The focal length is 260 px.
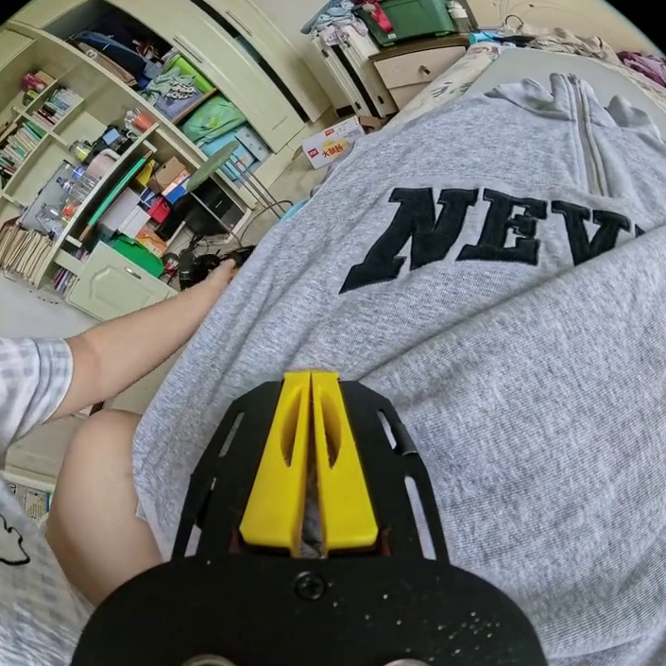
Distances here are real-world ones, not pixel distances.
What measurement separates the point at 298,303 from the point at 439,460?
147mm

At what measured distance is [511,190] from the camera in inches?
6.64

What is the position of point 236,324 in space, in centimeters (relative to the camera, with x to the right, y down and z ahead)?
(-9.3, -1.0, 24.7)

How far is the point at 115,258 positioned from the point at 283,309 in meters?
1.607

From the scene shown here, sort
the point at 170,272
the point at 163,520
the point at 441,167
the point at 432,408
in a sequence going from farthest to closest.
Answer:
1. the point at 170,272
2. the point at 441,167
3. the point at 163,520
4. the point at 432,408

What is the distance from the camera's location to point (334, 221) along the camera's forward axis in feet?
0.837

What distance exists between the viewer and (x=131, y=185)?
4.410ft

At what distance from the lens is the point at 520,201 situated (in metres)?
0.161

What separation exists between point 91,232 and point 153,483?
5.846 feet

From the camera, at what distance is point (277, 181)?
1764 millimetres

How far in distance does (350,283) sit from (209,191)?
1697 millimetres

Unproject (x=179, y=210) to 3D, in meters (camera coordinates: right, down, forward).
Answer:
(-1.031, -0.893, 1.566)

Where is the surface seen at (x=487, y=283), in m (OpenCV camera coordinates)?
(0.092, -0.032, 0.144)

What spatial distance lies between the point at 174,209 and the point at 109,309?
82.9cm

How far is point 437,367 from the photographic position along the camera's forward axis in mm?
126

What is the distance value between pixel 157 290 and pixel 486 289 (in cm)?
174.8

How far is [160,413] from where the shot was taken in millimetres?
222

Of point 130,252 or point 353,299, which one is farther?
point 130,252

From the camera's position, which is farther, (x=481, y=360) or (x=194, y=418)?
(x=194, y=418)

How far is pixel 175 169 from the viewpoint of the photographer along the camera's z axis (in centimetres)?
133.6

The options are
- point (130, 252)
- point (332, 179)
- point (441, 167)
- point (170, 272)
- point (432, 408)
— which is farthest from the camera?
point (170, 272)

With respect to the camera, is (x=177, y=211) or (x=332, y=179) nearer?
(x=332, y=179)

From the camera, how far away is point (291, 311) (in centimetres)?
20.2
